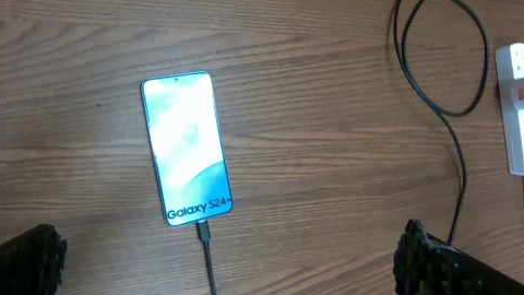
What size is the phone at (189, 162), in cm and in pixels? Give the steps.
Actual span ≈ 15.6 cm
Endpoints: (174, 75), (199, 220)
Span in the image = √((199 - 174)² + (220 - 75)²) = 147 px
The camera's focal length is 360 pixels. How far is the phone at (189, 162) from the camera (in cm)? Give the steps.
Depth = focal length × actual span / span in the image = 360 × 15.6 / 147 = 38.2 cm
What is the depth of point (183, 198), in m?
0.375
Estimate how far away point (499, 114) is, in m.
0.564
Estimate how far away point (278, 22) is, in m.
0.439
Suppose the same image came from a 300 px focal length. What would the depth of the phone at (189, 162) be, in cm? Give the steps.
Depth = focal length × actual span / span in the image = 300 × 15.6 / 147 = 31.8 cm
